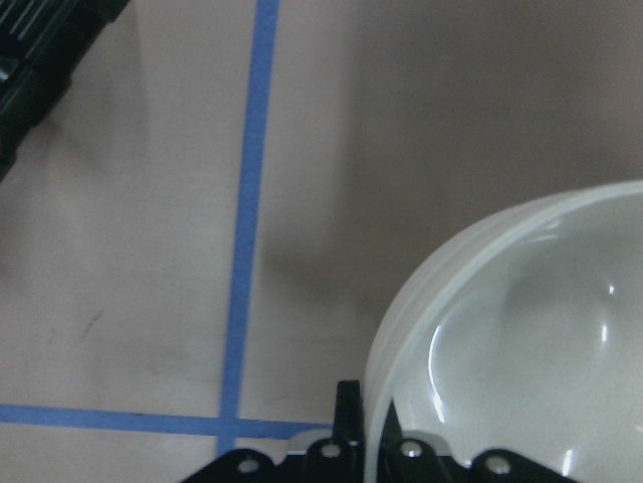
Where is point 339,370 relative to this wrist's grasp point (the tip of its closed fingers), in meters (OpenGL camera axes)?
(-0.005, -0.010, -0.086)

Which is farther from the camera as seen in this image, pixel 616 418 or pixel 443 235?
pixel 443 235

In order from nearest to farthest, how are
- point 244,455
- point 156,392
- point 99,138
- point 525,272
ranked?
point 244,455 → point 525,272 → point 99,138 → point 156,392

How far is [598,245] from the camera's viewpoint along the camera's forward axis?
0.609 feet

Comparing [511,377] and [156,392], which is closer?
[511,377]

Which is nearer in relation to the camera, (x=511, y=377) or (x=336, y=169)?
(x=511, y=377)

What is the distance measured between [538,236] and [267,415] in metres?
0.161

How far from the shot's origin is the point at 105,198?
8.79 inches

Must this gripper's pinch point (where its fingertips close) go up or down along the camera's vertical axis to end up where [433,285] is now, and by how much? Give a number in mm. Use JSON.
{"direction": "up", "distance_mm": 45}

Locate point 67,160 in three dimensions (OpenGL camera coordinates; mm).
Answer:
(-121, 39, -219)

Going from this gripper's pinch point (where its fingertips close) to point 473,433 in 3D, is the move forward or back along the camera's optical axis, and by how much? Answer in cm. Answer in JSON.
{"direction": "forward", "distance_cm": 4.0}

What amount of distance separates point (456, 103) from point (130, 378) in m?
0.215

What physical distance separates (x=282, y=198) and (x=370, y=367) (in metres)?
0.108

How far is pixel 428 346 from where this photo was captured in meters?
0.197

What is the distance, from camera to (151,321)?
9.22 inches

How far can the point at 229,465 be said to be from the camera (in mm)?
106

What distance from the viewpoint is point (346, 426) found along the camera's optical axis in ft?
0.419

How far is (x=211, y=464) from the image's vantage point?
108 millimetres

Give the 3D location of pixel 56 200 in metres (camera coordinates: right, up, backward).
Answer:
(-0.127, 0.020, -0.221)

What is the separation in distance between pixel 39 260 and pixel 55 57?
0.094 m

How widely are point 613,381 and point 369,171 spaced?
0.470 feet

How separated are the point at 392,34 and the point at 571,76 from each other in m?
0.093

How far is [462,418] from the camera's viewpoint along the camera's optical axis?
20.0 centimetres

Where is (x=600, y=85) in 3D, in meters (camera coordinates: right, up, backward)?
(0.140, 0.080, -0.235)

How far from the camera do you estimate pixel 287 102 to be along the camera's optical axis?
0.223m

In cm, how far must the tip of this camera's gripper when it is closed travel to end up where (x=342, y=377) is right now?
8.8

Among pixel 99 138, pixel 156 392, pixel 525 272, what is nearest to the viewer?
pixel 525 272
